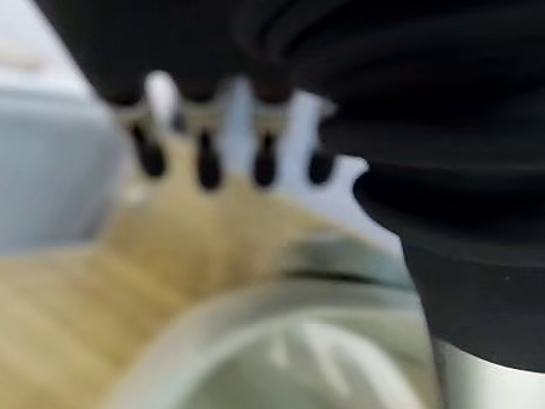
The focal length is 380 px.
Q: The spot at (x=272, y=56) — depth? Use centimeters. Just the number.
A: 7.5
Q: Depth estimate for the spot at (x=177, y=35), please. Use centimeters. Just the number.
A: 8.6
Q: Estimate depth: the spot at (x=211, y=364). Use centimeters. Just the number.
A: 19.0
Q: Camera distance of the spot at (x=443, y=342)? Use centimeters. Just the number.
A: 9.3
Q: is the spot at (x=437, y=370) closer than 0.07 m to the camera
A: nope
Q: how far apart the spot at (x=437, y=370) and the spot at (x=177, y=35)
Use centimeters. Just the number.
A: 10.6
